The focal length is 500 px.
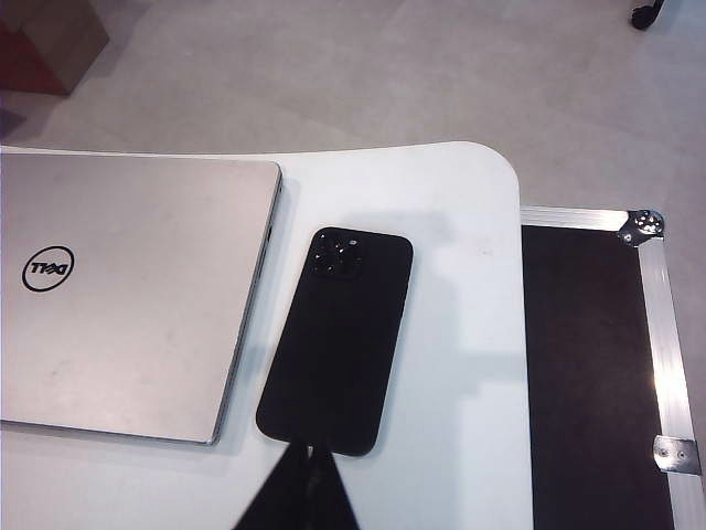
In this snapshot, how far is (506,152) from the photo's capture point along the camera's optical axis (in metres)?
1.304

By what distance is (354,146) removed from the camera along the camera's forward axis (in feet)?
4.471

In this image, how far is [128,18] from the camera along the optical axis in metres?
1.749

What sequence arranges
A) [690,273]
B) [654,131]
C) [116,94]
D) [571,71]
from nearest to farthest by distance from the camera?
[690,273] → [654,131] → [571,71] → [116,94]

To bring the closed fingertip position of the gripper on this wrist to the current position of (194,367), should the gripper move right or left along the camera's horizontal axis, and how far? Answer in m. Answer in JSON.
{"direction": "left", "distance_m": 0.101}

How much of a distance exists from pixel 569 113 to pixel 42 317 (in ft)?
4.392

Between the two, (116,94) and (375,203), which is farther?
(116,94)

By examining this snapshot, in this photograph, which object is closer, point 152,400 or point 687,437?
point 152,400

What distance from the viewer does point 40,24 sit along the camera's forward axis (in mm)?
1423

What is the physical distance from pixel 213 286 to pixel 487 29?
1.483m

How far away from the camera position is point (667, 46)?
56.85 inches

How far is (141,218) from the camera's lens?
1.325ft

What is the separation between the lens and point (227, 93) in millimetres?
1512

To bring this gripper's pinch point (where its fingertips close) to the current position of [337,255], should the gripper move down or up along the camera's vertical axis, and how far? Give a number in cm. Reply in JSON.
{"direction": "up", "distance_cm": 4.3}

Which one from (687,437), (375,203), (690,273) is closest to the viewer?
(375,203)

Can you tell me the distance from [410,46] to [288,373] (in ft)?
4.684

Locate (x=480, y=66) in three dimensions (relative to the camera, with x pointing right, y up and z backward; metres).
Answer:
(0.353, 0.574, -1.472)

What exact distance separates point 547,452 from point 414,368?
20.8 centimetres

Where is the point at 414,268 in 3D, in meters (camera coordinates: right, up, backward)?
(0.042, -0.004, -0.382)

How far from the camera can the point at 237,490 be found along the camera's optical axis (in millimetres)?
314

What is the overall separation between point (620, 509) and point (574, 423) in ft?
0.254

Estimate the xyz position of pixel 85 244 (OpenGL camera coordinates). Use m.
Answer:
(-0.215, 0.015, -0.395)

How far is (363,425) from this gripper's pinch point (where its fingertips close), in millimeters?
232

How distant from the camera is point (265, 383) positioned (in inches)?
13.33

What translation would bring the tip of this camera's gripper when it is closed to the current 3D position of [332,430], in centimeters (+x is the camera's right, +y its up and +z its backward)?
(-0.8, -6.9, -22.3)

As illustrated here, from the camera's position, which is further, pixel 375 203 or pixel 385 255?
pixel 375 203

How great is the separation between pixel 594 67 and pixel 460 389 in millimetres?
1399
